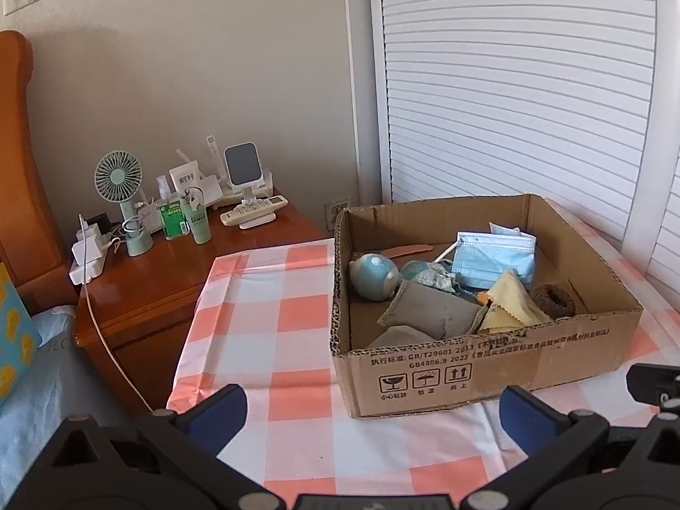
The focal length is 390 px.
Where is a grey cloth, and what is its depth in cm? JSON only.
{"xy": [436, 314], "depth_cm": 34.8}
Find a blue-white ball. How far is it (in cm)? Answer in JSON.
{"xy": [373, 274], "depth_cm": 37.8}
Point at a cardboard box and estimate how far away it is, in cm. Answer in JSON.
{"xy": [457, 370], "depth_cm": 27.9}
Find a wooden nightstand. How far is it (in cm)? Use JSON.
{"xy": [143, 300], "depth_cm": 56.1}
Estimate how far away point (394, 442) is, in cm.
29.1
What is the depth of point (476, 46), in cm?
61.3
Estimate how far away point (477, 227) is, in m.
0.49
